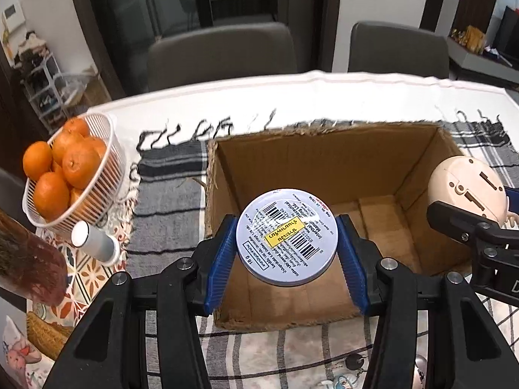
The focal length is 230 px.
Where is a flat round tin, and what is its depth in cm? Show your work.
Position in the image: (286, 240)
Opposite edges: (236, 237), (338, 237)
Apparent span = 338 − 236 = 102 px
True span ≈ 4.7 cm
Depth = focal length × true span / apparent span = 230 × 4.7 / 102 = 10.6 cm
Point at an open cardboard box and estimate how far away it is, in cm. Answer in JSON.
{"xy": [349, 181], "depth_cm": 26.2}
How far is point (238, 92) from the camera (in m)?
0.474
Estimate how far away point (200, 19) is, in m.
1.116
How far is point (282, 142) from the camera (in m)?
0.196
